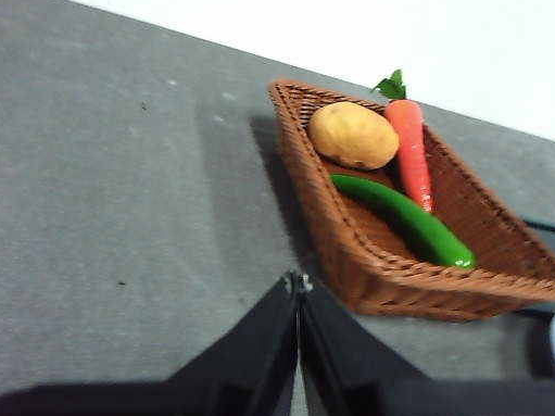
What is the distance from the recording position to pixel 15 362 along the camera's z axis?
234 mm

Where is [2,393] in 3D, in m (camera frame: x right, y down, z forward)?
(-0.118, 0.080, 0.221)

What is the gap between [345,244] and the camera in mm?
297

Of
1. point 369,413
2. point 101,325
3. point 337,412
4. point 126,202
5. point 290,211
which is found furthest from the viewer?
point 290,211

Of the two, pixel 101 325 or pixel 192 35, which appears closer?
pixel 101 325

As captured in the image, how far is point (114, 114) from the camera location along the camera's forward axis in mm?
447

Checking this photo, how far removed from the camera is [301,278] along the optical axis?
12.5 cm

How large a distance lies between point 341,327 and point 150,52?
1.870 ft

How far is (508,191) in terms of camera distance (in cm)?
64.7

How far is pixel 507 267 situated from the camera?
39.1 cm

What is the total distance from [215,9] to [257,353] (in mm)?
685

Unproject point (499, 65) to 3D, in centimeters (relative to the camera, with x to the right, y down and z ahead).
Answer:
(38.4, -24.7, 83.5)

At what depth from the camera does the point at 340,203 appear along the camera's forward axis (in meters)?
0.33

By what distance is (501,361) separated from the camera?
13.92 inches

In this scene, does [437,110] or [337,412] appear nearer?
[337,412]

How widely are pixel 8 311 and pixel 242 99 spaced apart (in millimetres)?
385

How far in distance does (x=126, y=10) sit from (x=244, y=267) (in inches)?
19.34
